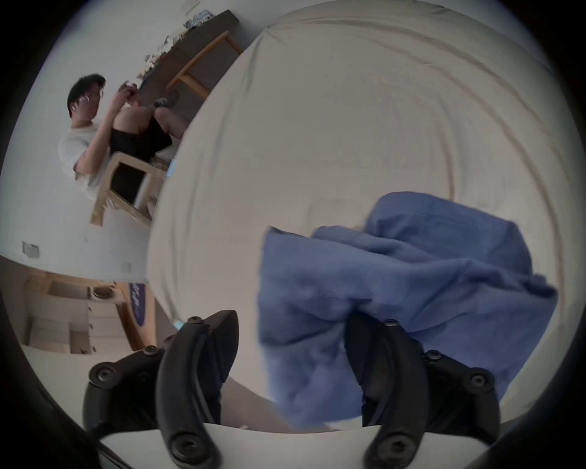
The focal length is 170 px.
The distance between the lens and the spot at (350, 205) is 0.146 m.
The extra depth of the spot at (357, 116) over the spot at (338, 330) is 0.053 m.
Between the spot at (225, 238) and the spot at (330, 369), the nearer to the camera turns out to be the spot at (330, 369).
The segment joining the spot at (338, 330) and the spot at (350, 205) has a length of 0.102 m.
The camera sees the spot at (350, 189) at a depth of 0.148 m.
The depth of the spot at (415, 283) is 0.082 m.
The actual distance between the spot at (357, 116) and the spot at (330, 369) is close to 0.235 m.
